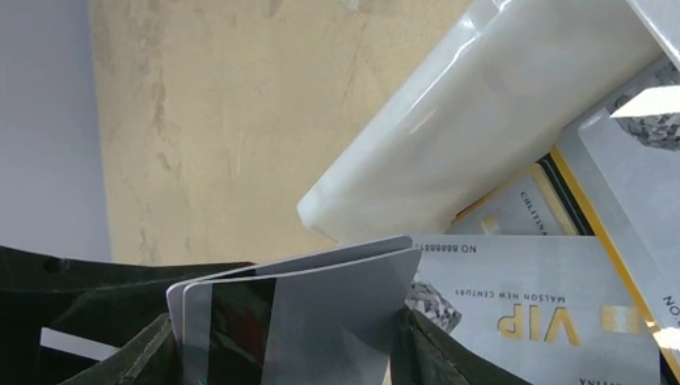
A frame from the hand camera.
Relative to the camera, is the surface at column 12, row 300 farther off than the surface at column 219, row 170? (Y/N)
N
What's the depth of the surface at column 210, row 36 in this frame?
About 447 mm.
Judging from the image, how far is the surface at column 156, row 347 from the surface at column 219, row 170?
Estimated: 374 mm.
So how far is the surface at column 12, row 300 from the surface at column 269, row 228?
220 mm
